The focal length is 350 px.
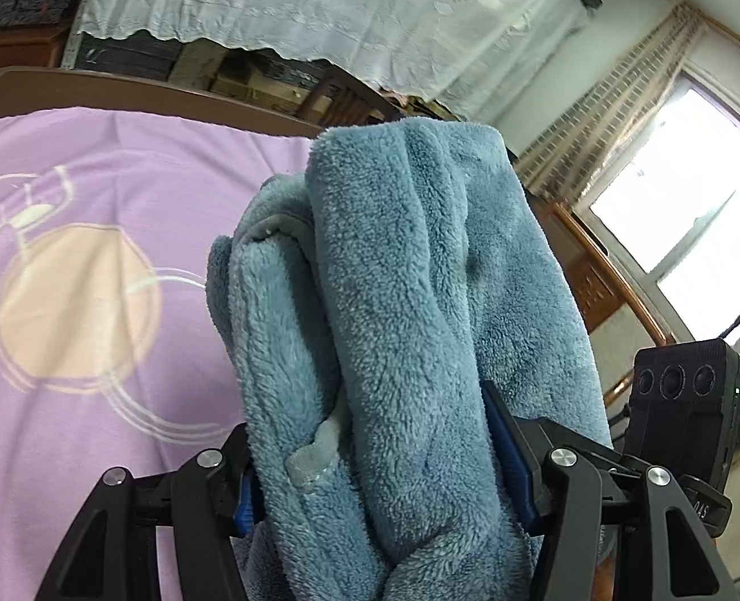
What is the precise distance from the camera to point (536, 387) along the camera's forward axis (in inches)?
4.27

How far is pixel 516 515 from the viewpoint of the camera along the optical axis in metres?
0.073

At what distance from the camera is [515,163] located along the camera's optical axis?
1.478m

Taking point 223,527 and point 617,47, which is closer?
point 223,527

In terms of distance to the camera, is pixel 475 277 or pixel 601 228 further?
pixel 601 228

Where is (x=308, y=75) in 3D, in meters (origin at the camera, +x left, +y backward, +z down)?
(0.234, -1.063, -0.820)

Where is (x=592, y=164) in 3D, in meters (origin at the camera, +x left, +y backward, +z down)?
(-0.915, -1.144, -0.567)

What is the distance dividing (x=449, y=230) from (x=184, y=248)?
0.271m

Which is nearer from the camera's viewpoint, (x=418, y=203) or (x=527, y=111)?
(x=418, y=203)

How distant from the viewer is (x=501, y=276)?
0.125m

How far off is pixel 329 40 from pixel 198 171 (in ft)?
3.103

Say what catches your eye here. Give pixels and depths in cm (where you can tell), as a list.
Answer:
- purple bedsheet (75,369)
- blue fleece (414,312): 8.9 cm

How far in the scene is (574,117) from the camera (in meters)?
1.177

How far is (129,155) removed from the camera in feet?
1.009

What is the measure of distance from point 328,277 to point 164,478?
0.072 m

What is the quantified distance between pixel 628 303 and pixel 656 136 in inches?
42.59

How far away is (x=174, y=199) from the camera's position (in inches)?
12.53

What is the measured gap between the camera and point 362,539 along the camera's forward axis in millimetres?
73
